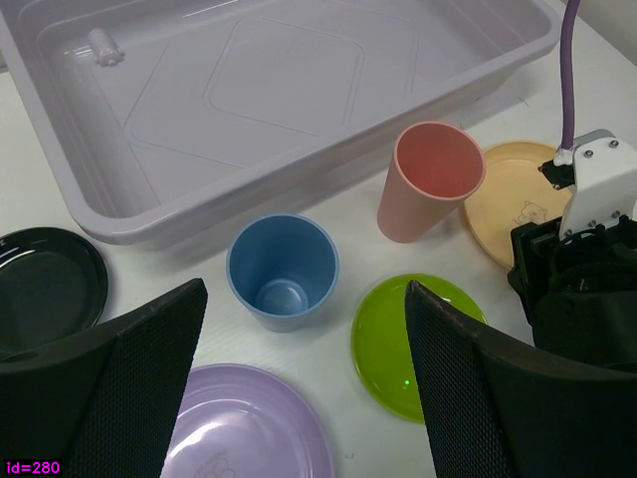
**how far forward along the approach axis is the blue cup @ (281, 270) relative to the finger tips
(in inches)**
6.1

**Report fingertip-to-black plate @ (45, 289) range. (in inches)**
14.5

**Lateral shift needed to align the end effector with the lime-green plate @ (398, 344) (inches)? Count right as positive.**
+3.5

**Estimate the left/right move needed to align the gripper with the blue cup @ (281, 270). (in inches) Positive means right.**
-1.4

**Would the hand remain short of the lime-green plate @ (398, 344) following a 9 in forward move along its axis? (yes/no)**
no

